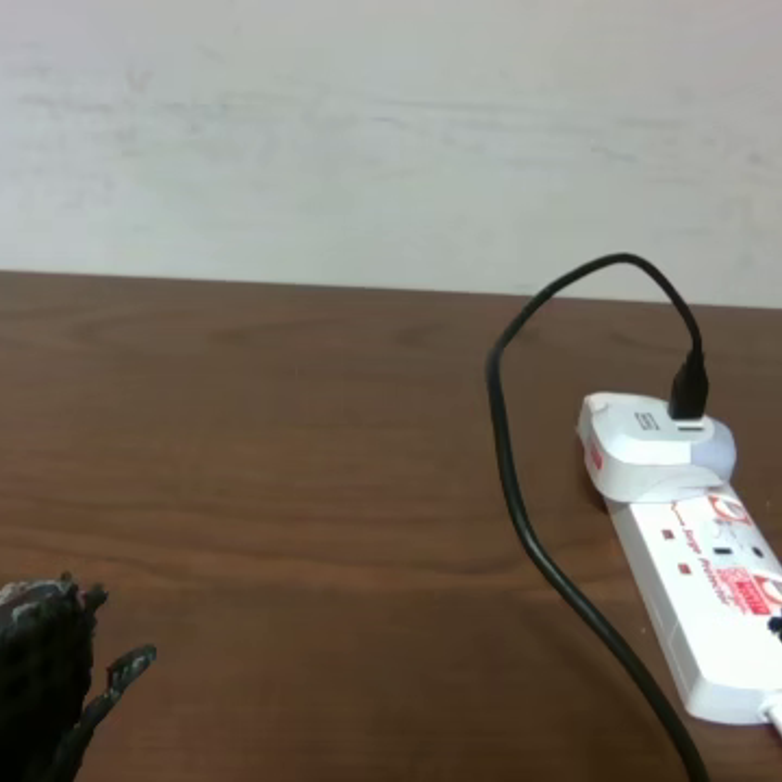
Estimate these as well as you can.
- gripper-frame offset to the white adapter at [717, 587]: right by 12.6 cm, then down by 13.5 cm, then forward by 17.2 cm
